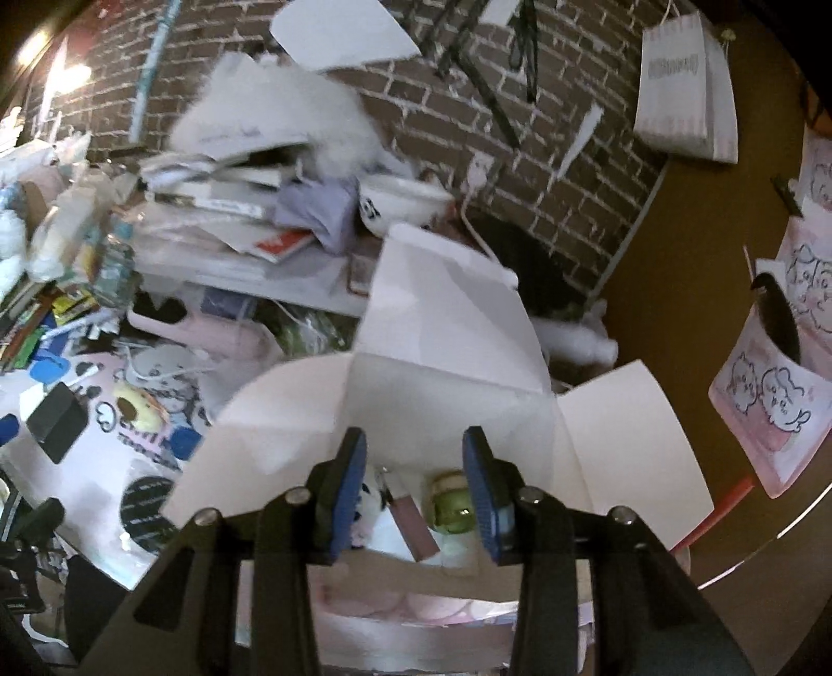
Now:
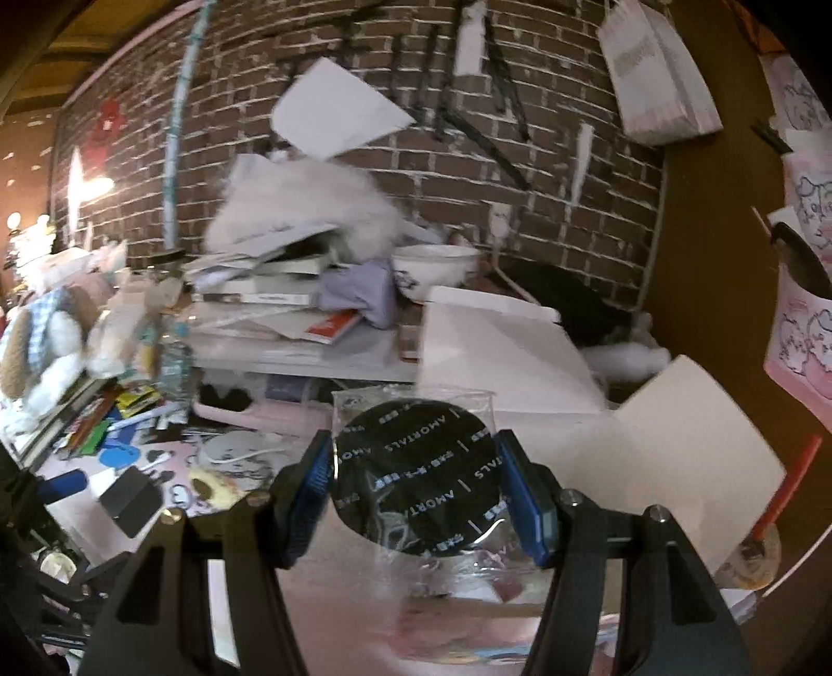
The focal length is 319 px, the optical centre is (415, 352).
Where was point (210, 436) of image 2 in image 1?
[139, 349]
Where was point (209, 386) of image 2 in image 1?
[146, 294]
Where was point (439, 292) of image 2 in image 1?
[402, 230]
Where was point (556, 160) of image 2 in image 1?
[554, 130]
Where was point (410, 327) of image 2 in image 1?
[362, 258]
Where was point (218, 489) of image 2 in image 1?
[142, 409]
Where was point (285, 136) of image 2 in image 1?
[280, 41]
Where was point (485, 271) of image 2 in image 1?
[451, 217]
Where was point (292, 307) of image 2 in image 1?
[244, 217]
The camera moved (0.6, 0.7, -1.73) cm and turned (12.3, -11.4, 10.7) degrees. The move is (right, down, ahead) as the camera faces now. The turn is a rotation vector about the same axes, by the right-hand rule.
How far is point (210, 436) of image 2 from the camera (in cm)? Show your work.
Match in image 1: (139, 349)
Lens distortion: too large to triangulate
Depth ≈ 33.1 cm
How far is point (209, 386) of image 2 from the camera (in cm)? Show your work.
Match in image 1: (146, 294)
Lens distortion: too large to triangulate
Depth ≈ 35.3 cm
